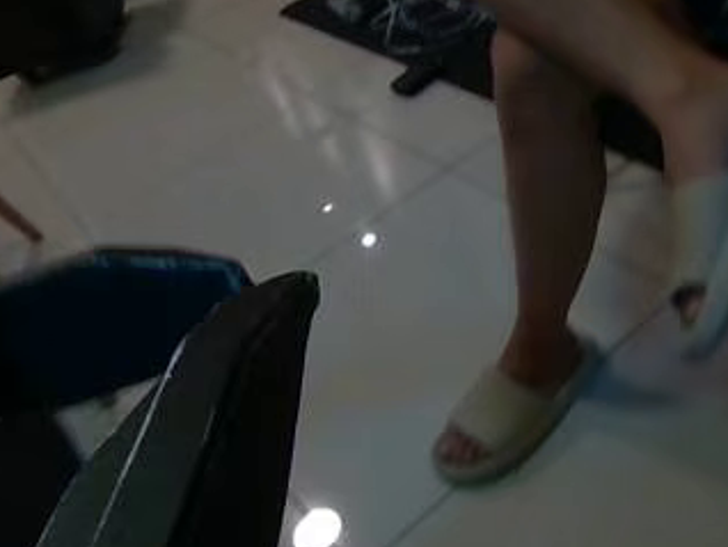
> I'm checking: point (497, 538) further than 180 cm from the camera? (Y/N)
N.
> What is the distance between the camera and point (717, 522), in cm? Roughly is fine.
About 97 cm.
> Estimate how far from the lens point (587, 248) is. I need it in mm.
About 1010 mm.
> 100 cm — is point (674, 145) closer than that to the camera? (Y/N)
Y.
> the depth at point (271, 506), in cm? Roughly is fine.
About 10 cm.
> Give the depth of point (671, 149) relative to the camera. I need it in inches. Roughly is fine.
About 29 in.
